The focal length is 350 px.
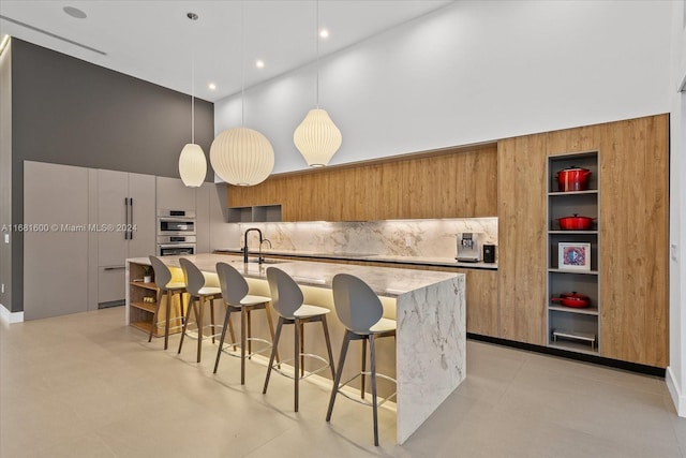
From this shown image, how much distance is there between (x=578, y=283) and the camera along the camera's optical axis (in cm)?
363

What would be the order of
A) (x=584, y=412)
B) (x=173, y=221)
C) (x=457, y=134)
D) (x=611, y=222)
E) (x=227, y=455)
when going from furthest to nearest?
1. (x=173, y=221)
2. (x=457, y=134)
3. (x=611, y=222)
4. (x=584, y=412)
5. (x=227, y=455)

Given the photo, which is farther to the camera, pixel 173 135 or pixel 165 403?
pixel 173 135

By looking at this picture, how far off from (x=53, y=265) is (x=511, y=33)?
21.9ft

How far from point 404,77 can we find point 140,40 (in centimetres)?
371

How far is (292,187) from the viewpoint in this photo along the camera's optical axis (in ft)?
20.5

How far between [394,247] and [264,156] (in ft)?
8.53

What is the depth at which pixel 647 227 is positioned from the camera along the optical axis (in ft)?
9.91

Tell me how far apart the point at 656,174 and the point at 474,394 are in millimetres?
2409

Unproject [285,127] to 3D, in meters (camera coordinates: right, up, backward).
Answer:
(-0.99, 1.76, -6.11)

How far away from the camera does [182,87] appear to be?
660 cm

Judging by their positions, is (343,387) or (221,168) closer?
(343,387)

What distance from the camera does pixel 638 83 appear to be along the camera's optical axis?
3.12m

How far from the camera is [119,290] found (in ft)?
18.9

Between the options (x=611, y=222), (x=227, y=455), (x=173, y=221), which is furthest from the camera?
(x=173, y=221)

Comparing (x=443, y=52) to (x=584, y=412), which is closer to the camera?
(x=584, y=412)

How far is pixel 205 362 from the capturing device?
133 inches

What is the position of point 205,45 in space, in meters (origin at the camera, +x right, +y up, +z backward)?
(-2.00, 2.66, -5.12)

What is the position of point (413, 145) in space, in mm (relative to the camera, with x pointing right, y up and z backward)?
(910, 1083, -4566)

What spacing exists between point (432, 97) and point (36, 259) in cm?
582

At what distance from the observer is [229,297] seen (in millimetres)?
2984

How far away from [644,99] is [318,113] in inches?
114

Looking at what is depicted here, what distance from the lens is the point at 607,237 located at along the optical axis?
10.5 ft
